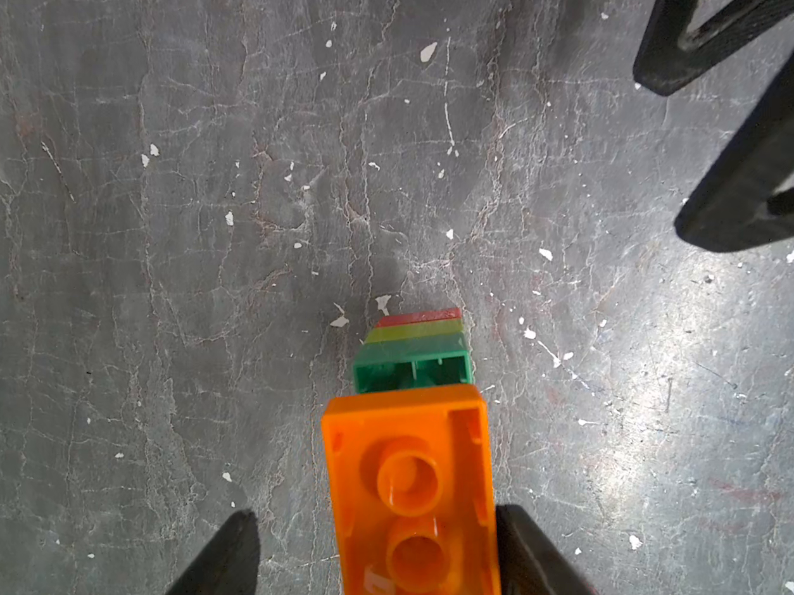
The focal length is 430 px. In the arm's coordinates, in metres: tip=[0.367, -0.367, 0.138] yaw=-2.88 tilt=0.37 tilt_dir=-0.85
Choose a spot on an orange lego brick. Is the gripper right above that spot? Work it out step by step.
Orange lego brick: pixel (416, 526)
Spot straight below the gripper: (374, 538)
Offset right in the picture ≈ 0.009 m
Offset up in the picture ≈ 0.010 m
Picture right, in the arm's axes = (cos(yaw), sin(yaw)) = (cos(-2.88), sin(-2.88)) = (-0.966, -0.259)
Picture up, in the arm's axes = (-sin(yaw), cos(yaw)) = (0.259, -0.966)
Move = offset right × picture right + offset up × picture up = 0.009 × (-0.966, -0.259) + 0.010 × (0.259, -0.966) = (-0.006, -0.012) m
New position = tip + move = (0.367, -0.367) + (-0.006, -0.012) = (0.361, -0.379) m
Distance to move = √((-0.006)² + (-0.012)²) = 0.013 m
Lined up (within 0.02 m)? 0.013 < 0.02, so yes
